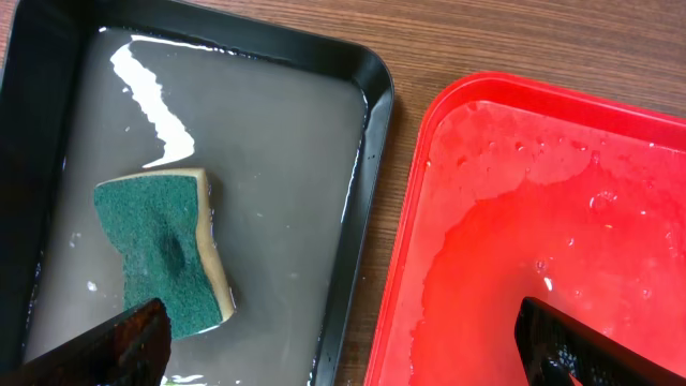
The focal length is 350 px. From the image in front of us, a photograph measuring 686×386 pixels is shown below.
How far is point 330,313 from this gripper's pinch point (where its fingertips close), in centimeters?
12.8

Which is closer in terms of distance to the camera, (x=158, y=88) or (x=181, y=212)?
(x=181, y=212)

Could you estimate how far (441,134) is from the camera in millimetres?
224

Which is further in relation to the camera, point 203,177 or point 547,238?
point 547,238

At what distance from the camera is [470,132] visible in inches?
8.90

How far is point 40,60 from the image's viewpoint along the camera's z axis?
0.590 feet

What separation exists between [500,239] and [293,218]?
13.7 cm

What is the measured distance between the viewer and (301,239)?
21.8 centimetres

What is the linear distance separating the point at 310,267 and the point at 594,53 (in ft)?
0.788

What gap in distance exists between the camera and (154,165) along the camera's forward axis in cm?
20.9

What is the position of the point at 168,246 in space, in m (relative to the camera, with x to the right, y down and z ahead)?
(-0.093, 0.027, 0.183)

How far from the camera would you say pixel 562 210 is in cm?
23.4

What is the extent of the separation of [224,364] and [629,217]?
0.289m

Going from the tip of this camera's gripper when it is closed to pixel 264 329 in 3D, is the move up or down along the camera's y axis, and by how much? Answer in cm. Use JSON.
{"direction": "down", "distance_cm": 5.1}

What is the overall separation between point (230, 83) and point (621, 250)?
0.284m

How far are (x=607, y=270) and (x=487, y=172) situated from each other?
112 mm

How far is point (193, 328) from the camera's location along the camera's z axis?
0.600 ft

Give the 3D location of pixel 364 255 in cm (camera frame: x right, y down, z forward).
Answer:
(1.4, 4.0, 22.6)

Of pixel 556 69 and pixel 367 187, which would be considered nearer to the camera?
pixel 367 187

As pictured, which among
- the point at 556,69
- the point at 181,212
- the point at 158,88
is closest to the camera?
the point at 181,212

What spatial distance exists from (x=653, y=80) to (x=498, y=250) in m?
0.162

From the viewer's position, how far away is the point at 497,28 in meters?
0.229

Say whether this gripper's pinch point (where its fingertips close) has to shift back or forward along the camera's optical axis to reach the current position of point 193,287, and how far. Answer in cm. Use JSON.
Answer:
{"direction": "forward", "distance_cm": 8.9}

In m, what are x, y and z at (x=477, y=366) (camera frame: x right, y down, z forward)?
(0.090, 0.115, 0.232)

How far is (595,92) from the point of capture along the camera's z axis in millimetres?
236

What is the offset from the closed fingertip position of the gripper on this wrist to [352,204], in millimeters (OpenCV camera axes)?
(6, -28, 123)

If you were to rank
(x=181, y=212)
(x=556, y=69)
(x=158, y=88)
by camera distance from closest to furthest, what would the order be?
(x=181, y=212), (x=158, y=88), (x=556, y=69)
